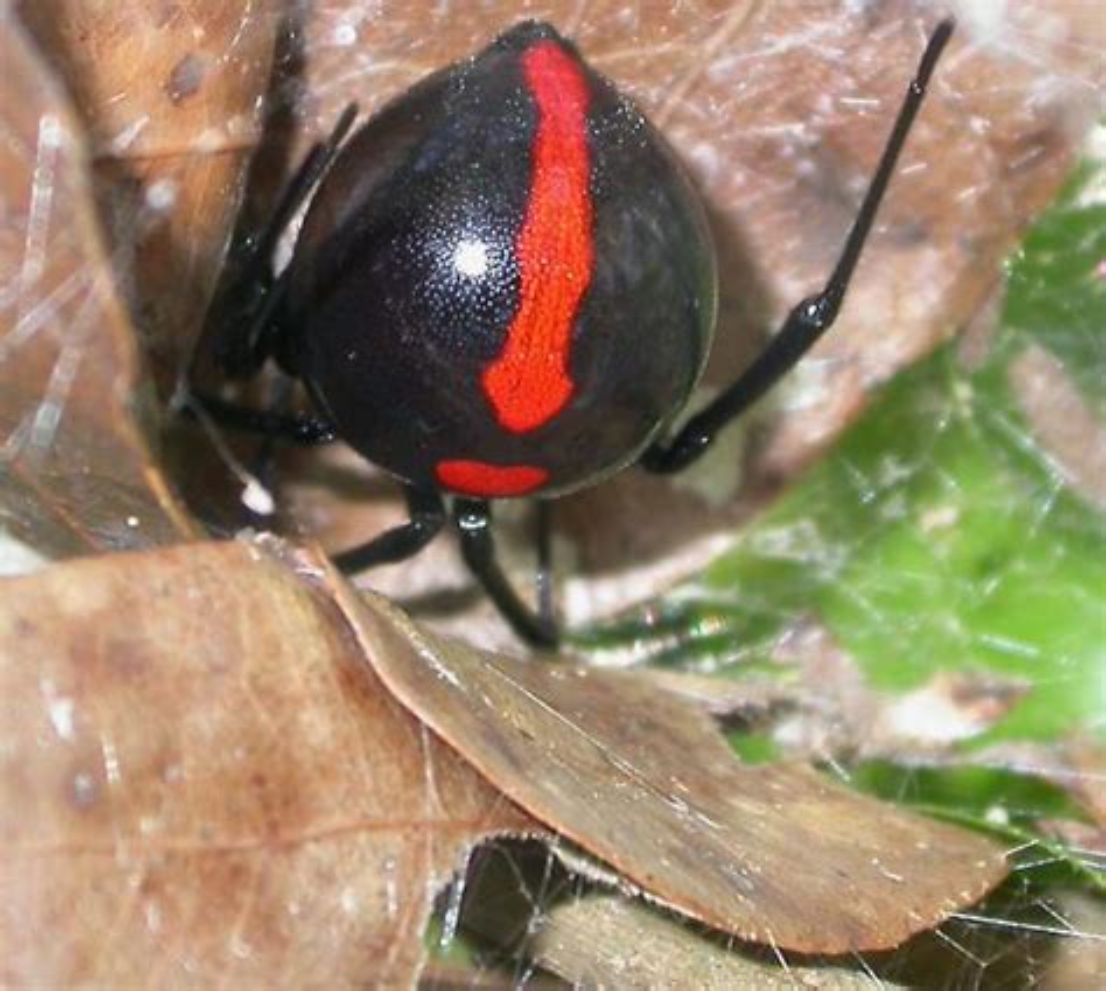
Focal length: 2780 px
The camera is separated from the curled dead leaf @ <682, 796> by 6.6cm.
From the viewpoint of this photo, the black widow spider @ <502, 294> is 6.5cm away.
